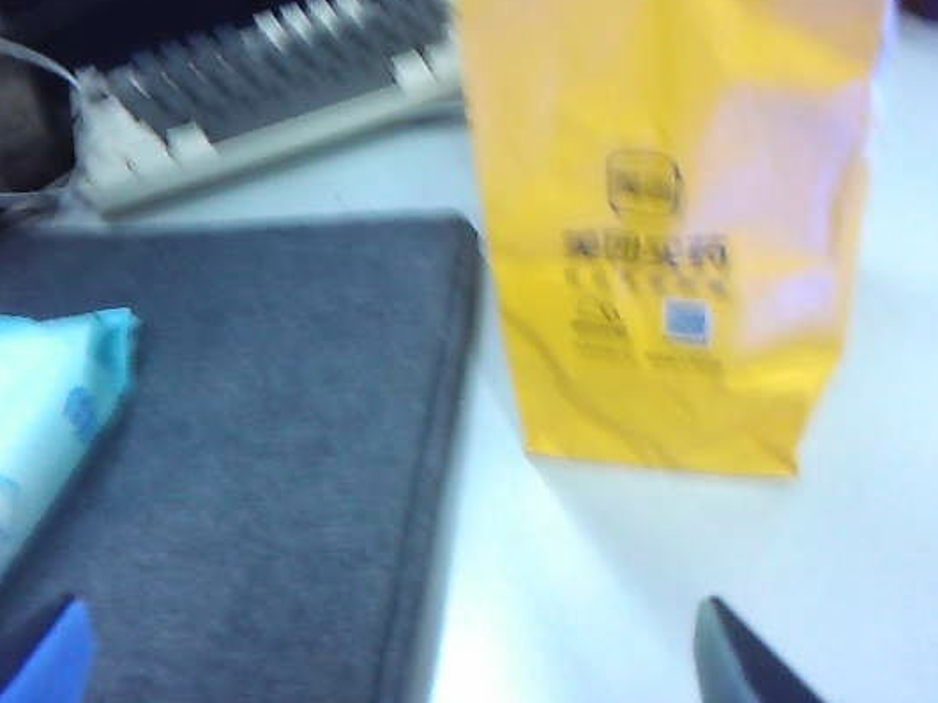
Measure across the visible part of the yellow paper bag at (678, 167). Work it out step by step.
Actual size ~ 9.6 cm
Endpoints: (479, 167), (864, 167)
Apparent size = 864 - 479 = 385 px
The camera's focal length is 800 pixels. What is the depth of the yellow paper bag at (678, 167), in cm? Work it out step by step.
Depth = focal length * actual size / apparent size = 800 * 9.6 / 385 = 19.9 cm
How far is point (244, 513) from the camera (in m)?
0.272
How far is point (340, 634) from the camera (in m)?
0.232
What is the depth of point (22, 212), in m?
0.504
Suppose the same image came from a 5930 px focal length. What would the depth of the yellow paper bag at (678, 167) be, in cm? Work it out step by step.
Depth = focal length * actual size / apparent size = 5930 * 9.6 / 385 = 147.9 cm
